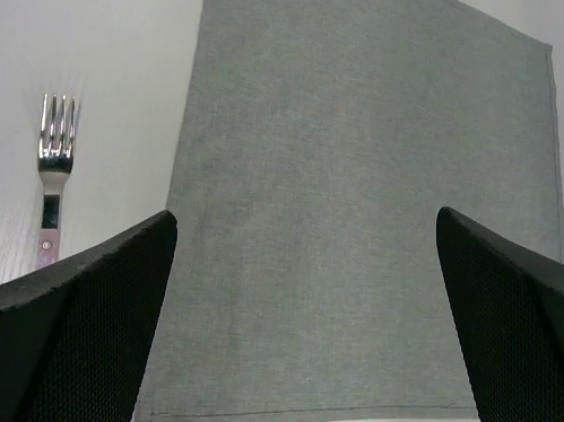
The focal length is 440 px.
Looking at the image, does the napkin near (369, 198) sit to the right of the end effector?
yes
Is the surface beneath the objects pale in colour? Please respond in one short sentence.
Yes, the surface is pale.
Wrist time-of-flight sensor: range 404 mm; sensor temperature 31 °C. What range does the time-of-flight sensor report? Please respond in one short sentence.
The time-of-flight sensor reports a range of 404 mm.
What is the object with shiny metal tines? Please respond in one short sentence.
The object is a fork.
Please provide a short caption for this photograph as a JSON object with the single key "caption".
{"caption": "A tabletop scene viewed between the two dark jaws of a gripper"}
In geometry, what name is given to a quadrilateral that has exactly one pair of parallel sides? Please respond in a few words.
A trapezoid, or trapezium
